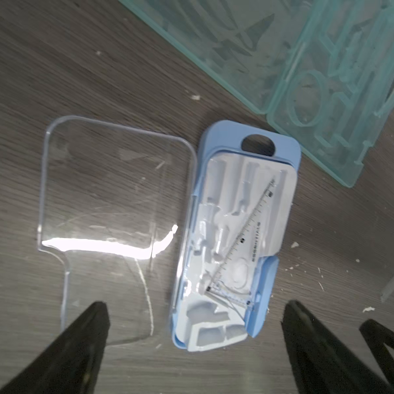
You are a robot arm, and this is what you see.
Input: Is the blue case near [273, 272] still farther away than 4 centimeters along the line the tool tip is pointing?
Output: Yes
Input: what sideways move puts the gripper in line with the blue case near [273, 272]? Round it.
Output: Right 9 centimeters
